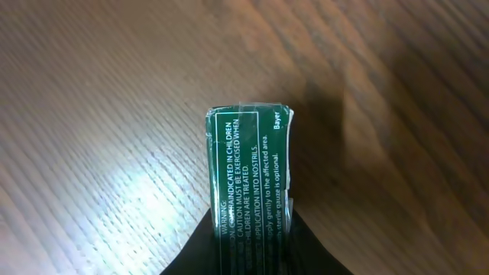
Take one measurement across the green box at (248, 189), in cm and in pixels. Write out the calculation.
Actual size: about 2.4 cm
Edges: (210, 189), (288, 189)
Apparent size = 288 - 210 = 78 px
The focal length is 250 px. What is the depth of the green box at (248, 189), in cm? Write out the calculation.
Distance = focal length * actual size / apparent size = 250 * 2.4 / 78 = 7.7 cm
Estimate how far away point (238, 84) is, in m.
0.140
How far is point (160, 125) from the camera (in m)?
0.144
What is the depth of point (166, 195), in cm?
14.3
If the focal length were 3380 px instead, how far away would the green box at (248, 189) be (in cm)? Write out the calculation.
Distance = focal length * actual size / apparent size = 3380 * 2.4 / 78 = 104.0 cm
